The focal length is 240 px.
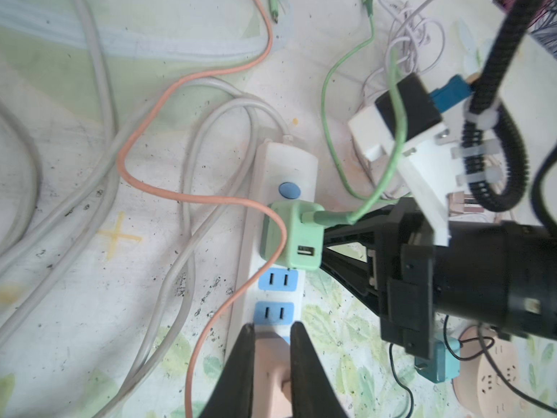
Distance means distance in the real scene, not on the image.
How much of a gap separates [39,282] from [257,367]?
145 mm

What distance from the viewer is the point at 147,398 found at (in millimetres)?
176

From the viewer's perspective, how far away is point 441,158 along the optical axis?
0.470 feet

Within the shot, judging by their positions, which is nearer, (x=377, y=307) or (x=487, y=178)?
(x=487, y=178)

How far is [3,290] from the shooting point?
0.144m

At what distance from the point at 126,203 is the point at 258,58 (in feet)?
0.538

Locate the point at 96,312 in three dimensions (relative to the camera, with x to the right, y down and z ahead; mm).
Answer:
(-123, 65, 164)

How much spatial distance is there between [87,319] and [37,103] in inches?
5.38

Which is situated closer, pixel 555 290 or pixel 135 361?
pixel 555 290

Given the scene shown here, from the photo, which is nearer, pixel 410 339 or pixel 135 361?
pixel 410 339

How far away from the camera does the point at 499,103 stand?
13.2 cm

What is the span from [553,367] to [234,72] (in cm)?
69.1

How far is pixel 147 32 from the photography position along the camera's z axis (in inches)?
7.17

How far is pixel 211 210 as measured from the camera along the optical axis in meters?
0.198

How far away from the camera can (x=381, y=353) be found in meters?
0.277

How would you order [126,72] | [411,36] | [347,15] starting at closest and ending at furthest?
[126,72] → [347,15] → [411,36]

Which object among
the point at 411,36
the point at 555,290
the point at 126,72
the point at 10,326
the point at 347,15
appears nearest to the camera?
the point at 555,290

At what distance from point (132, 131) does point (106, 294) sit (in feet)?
0.358

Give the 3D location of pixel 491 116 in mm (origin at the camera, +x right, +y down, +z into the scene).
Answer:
(109, -44, 125)

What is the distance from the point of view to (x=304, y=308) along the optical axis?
0.234 metres

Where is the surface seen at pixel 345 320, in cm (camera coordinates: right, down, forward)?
(6.9, 10.8, 25.6)

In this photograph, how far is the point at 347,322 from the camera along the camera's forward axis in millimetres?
257

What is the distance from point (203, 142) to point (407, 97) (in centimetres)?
14.8
